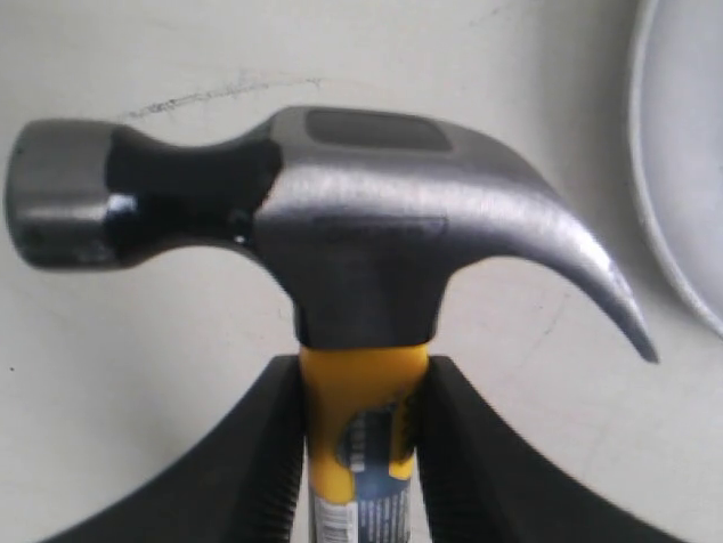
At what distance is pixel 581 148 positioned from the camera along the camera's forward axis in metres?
0.175

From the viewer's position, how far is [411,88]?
171 millimetres

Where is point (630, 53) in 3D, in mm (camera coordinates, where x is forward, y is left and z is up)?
(154, -74, 60)

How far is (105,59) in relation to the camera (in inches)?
6.68

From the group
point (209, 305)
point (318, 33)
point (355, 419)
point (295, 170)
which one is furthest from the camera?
point (209, 305)

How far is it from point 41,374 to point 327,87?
0.467ft

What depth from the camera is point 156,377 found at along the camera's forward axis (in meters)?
0.202

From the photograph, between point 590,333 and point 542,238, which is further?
point 590,333

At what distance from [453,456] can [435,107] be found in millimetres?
117

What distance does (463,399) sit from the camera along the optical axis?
0.316ft

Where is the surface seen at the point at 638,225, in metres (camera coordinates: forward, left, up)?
(0.180, -0.088, 0.015)

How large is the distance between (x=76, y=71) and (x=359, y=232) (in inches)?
5.57

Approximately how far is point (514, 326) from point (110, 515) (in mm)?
152

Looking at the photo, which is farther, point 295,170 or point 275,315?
point 275,315

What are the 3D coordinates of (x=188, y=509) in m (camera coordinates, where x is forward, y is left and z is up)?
(0.066, 0.020, -0.027)

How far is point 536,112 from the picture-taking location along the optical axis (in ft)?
0.564

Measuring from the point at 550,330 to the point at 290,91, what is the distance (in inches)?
4.59

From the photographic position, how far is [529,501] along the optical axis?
0.069 meters

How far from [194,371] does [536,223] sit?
5.98 inches

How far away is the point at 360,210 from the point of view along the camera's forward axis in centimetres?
7.4

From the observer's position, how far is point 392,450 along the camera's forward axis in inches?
4.23

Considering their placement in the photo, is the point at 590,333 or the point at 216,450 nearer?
the point at 216,450

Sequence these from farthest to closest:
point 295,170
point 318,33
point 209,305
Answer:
point 209,305 > point 318,33 > point 295,170
